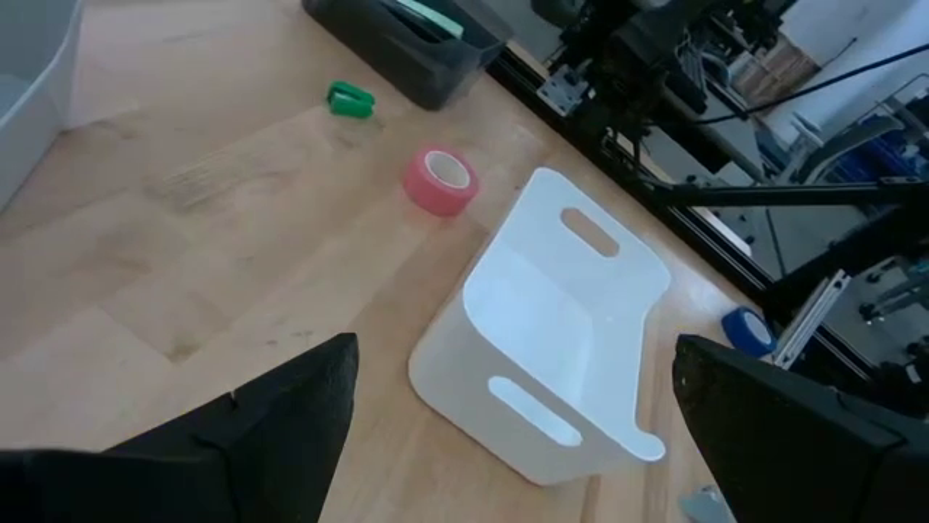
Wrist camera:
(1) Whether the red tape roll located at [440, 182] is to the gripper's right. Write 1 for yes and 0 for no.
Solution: 0
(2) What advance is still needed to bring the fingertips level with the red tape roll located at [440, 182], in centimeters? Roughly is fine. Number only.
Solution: 28
